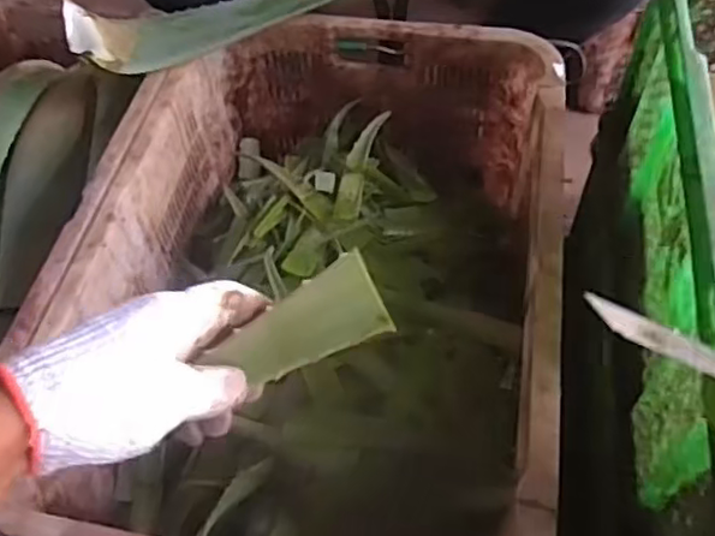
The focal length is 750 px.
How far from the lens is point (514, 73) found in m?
0.977

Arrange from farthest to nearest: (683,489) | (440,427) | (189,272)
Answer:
(189,272)
(440,427)
(683,489)

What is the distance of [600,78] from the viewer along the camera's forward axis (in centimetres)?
127.6

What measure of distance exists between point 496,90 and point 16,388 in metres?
0.828

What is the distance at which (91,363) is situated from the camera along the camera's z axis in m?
0.335

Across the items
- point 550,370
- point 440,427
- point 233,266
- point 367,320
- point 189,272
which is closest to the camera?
point 367,320

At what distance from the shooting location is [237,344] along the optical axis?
1.335ft

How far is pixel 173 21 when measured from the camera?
0.938 meters

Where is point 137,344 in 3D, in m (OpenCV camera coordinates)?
(-0.102, 0.035, 0.350)

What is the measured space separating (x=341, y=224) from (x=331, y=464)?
10.10 inches

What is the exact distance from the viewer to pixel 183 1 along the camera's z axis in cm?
100.9

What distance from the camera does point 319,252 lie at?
85.4 cm

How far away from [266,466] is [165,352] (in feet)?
1.416

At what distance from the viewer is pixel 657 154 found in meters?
0.728

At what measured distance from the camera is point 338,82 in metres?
1.042

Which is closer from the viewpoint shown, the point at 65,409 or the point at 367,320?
the point at 65,409

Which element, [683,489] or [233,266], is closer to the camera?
[683,489]

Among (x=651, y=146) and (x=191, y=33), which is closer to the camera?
(x=651, y=146)

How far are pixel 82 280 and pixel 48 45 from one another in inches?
20.71

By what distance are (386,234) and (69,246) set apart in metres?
0.357

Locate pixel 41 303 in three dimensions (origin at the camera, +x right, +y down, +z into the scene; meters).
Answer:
(-0.315, 0.034, 0.740)

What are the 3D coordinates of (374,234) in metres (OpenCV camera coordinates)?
(0.018, -0.039, 0.852)

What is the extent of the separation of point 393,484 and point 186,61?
21.86 inches
